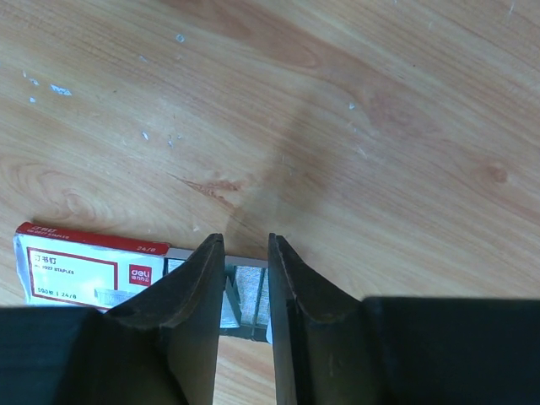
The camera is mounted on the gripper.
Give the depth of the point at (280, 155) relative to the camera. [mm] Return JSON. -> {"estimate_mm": 147}
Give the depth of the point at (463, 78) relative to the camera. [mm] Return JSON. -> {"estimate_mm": 135}
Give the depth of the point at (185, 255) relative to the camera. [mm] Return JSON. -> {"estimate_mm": 158}
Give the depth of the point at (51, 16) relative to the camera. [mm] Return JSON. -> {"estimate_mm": 130}
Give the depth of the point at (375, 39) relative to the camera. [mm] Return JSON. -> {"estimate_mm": 131}
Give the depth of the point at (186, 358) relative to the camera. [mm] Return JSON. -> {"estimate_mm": 66}
